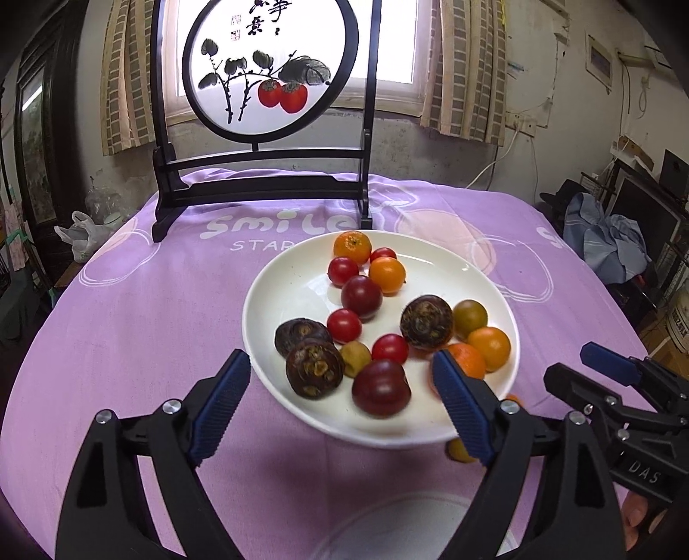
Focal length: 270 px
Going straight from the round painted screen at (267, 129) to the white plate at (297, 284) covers 239 millimeters.
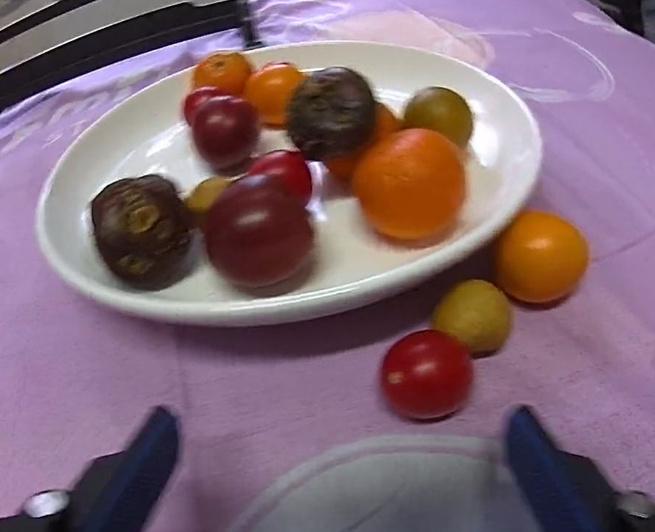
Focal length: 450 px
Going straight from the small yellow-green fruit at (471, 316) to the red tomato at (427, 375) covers 28 millimeters.
